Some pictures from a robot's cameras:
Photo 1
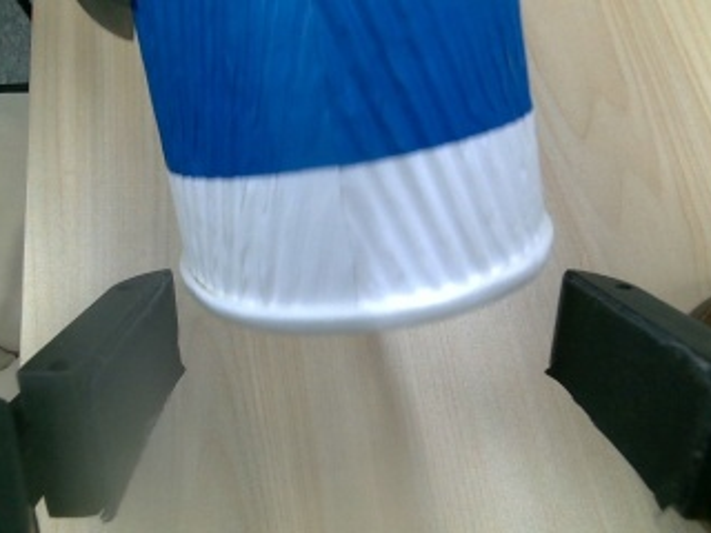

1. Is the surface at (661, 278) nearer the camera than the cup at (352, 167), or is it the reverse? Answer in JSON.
{"answer": "cup at (352, 167)"}
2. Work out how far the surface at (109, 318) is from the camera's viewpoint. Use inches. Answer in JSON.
{"answer_in": 2.9}
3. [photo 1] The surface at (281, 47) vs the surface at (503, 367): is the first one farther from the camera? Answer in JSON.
{"answer": false}
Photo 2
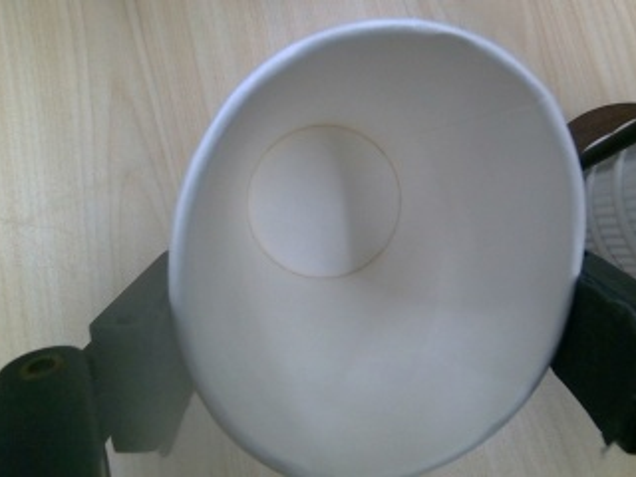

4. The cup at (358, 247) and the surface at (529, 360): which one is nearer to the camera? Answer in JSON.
{"answer": "surface at (529, 360)"}
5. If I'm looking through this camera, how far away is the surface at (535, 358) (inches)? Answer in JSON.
{"answer_in": 3.2}
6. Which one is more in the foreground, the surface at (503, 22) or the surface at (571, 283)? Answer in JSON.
{"answer": "surface at (571, 283)"}
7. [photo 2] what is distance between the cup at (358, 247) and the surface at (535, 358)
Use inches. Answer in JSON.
{"answer_in": 2.7}
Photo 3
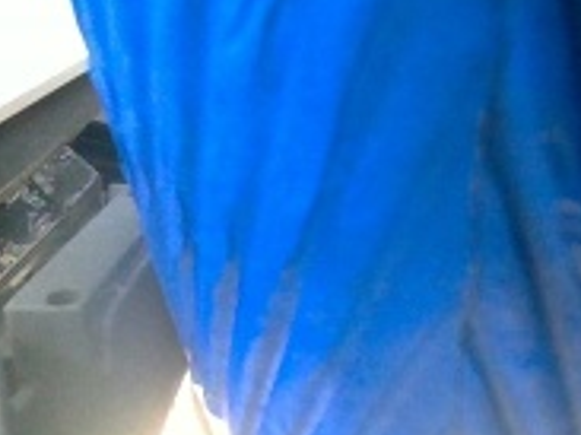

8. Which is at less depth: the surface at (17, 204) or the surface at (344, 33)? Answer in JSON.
{"answer": "surface at (344, 33)"}
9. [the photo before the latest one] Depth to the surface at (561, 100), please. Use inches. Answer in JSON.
{"answer_in": 7.8}
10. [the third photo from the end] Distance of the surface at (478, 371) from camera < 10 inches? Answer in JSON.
{"answer": true}
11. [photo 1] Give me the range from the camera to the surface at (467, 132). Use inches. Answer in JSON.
{"answer_in": 2.6}
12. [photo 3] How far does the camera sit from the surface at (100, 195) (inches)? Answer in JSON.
{"answer_in": 6.5}
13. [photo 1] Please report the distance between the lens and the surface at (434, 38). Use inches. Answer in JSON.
{"answer_in": 2.4}
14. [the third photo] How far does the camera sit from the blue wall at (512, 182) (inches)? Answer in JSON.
{"answer_in": 1.8}
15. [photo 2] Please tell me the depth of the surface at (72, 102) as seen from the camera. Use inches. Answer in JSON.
{"answer_in": 7.5}
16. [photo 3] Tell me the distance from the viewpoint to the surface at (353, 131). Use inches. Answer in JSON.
{"answer_in": 1.8}
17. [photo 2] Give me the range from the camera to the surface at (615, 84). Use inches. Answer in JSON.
{"answer_in": 7.9}
